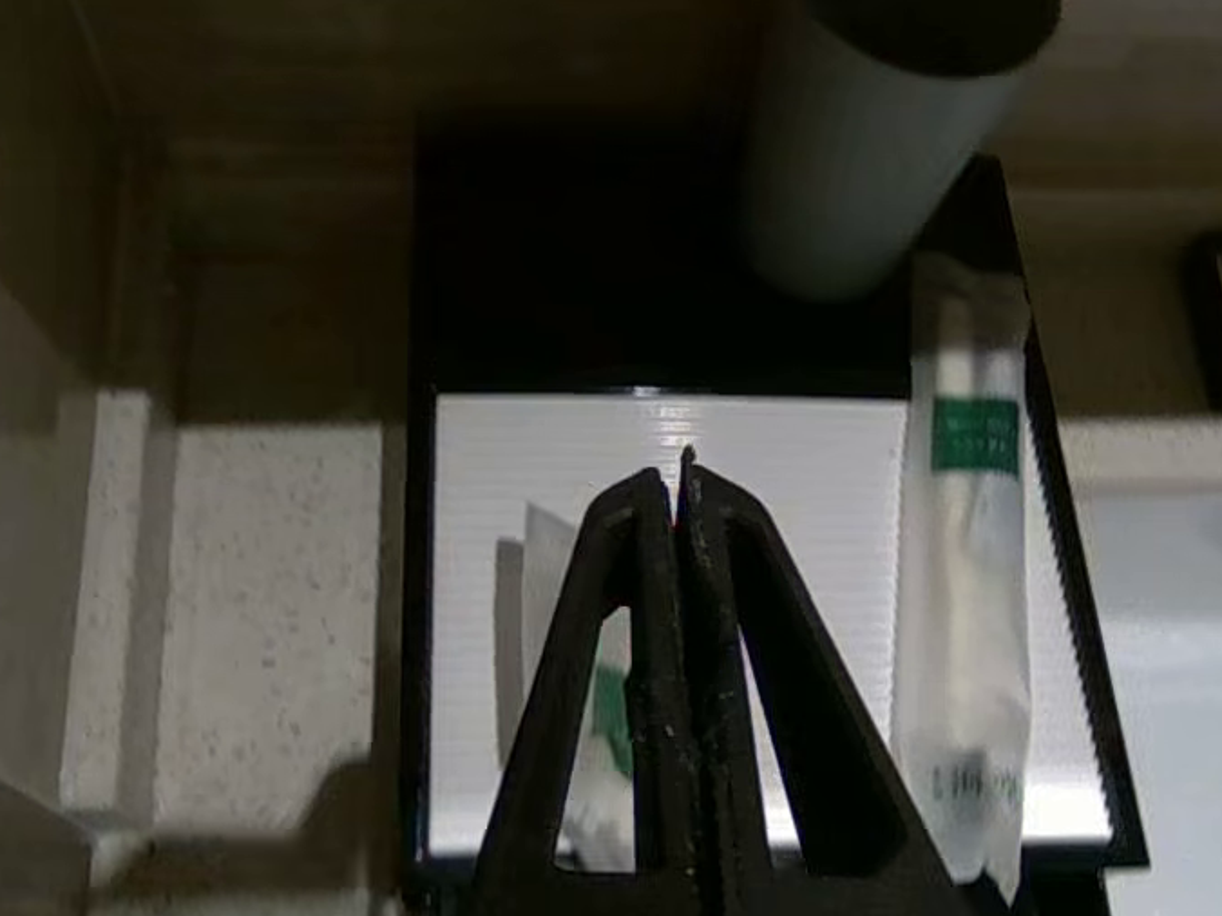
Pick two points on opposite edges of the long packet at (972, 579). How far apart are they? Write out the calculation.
True size ≈ 3.9 cm
Edges: (898, 577), (1024, 582)
Size in pixels = √((1024 − 898)² + (582 − 577)²) = 126 px
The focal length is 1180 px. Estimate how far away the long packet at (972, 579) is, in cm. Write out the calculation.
Depth = focal length × true size ÷ size in pixels = 1180 × 3.9 ÷ 126 = 36.5 cm
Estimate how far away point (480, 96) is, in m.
0.41
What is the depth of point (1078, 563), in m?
0.37
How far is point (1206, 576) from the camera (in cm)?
53.6
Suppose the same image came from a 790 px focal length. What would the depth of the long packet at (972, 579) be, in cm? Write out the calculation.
Depth = focal length × true size ÷ size in pixels = 790 × 3.9 ÷ 126 = 24.5 cm
